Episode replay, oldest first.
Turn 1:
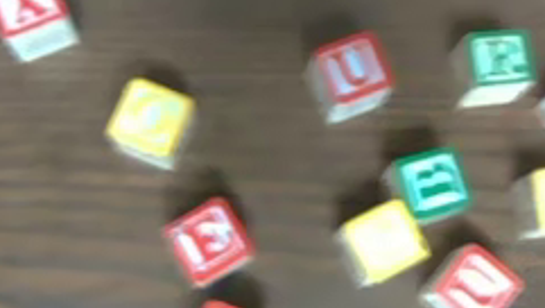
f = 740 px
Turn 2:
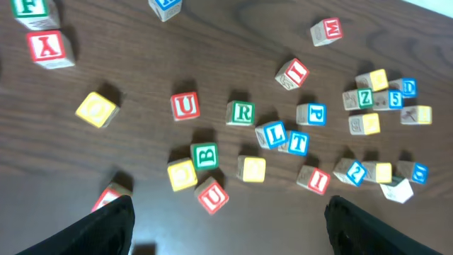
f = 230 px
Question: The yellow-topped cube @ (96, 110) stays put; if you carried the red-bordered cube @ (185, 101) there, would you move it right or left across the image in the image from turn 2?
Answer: Left.

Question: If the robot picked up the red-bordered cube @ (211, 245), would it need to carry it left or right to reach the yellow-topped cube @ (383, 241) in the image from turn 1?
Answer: Right.

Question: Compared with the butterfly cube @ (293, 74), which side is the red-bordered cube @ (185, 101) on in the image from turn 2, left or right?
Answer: Left.

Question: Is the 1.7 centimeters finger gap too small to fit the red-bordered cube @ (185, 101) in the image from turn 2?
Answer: Yes.

